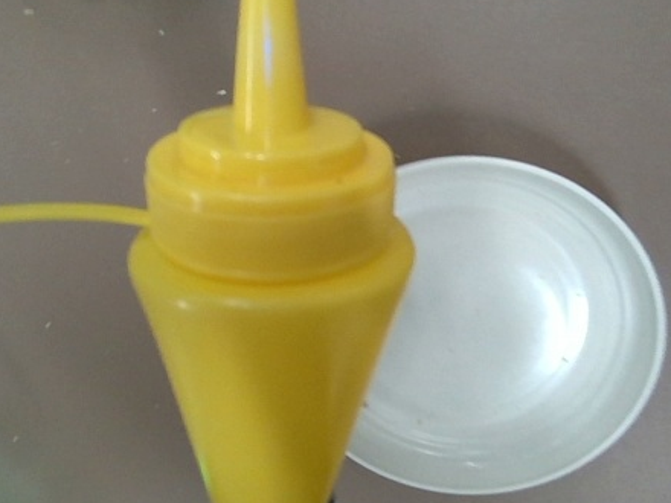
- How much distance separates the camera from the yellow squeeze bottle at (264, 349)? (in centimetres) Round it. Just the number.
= 8
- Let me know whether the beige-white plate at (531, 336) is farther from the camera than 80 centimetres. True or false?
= False.
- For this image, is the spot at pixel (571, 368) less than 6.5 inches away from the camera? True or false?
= False.
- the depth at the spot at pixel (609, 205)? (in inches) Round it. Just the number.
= 11
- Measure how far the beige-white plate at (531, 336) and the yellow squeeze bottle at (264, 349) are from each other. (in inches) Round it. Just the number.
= 10
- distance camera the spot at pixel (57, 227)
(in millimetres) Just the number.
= 346
